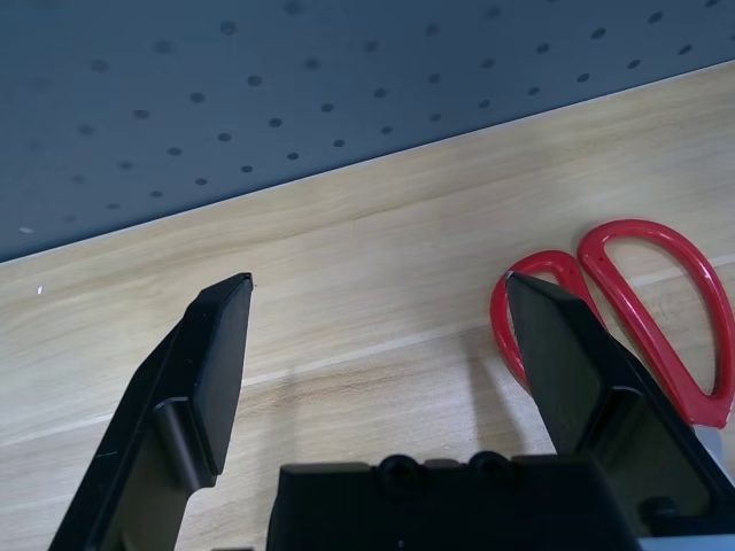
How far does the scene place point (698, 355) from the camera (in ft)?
0.59

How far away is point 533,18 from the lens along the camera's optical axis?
0.19m

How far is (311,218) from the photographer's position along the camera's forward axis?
0.25 metres

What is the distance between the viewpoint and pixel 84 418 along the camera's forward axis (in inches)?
9.02

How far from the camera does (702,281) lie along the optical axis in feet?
0.62

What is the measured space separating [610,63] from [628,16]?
1.02 inches

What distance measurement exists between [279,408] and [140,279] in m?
0.11

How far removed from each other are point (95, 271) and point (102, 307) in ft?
0.09

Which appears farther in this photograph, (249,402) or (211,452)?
(249,402)

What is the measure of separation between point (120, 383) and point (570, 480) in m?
0.23

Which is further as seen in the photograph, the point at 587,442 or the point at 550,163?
the point at 550,163

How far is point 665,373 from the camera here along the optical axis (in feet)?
0.58

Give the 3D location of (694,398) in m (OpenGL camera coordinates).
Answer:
(0.126, -0.046, -0.172)

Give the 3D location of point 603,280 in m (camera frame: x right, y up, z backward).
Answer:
(0.103, -0.001, -0.196)

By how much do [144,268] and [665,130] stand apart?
0.926 ft

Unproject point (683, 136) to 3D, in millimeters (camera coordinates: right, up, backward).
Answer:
(153, 69, -216)

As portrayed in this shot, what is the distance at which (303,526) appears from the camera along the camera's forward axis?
0.06 m

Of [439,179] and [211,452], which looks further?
[439,179]

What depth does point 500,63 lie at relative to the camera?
0.686 feet

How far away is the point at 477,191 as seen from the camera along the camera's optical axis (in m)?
0.23

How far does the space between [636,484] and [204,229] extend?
0.773 ft
